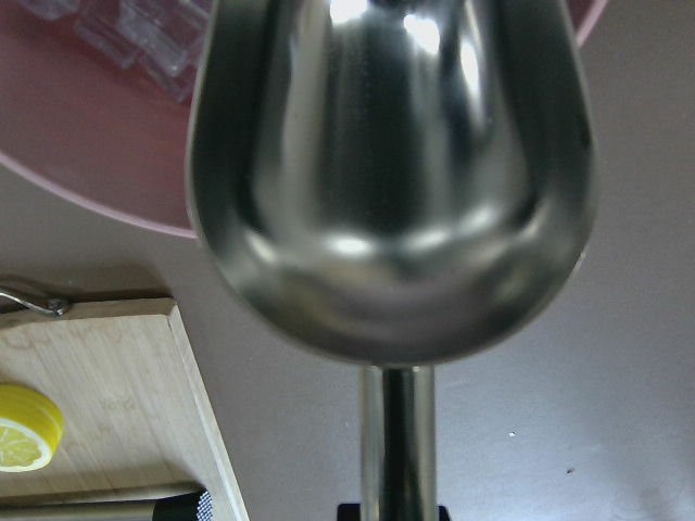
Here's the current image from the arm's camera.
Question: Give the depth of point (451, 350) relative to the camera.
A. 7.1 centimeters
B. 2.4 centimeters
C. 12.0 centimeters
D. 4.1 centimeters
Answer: C

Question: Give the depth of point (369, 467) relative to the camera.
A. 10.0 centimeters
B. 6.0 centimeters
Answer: A

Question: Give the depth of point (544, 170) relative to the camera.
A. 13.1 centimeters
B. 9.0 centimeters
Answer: A

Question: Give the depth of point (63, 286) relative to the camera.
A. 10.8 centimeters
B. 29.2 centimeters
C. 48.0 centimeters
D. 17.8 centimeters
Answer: B

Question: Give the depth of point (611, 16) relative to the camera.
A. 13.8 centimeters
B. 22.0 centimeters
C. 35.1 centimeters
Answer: B

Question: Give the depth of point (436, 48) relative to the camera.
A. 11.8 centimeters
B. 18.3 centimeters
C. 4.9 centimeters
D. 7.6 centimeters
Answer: A

